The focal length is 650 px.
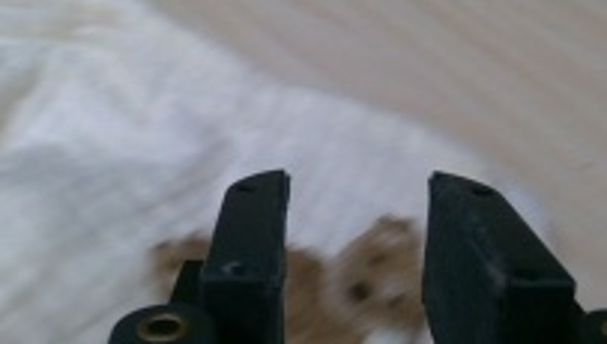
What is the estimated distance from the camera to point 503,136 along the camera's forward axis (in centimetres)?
20.1

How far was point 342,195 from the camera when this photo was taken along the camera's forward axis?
0.19 m

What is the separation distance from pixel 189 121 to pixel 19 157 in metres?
0.05

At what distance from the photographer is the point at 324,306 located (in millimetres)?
172

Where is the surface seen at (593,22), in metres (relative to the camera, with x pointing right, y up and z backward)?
(0.100, 0.052, -0.226)

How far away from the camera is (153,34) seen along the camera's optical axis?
0.23 m

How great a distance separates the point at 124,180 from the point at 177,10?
75mm

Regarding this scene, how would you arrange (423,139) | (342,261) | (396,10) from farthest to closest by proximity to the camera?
(396,10) → (423,139) → (342,261)

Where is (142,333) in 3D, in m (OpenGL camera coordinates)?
(-0.017, -0.017, -0.067)

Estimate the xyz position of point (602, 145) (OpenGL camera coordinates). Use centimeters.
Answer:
(9.0, 0.8, -19.8)

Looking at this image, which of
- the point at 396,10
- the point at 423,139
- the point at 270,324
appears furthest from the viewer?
the point at 396,10

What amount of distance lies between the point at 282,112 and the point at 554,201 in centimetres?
8.6

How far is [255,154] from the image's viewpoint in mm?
199

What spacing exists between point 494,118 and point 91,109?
0.13m

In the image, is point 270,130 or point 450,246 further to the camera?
point 270,130

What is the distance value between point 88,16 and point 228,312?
0.19 metres

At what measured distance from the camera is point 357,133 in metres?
0.20

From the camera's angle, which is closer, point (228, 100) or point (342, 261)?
point (342, 261)

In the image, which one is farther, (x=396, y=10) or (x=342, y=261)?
(x=396, y=10)

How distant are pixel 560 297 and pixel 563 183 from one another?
0.13 metres

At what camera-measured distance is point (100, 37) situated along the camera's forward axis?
9.01 inches

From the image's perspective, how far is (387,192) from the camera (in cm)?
19.1

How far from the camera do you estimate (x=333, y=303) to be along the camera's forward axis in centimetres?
17.2
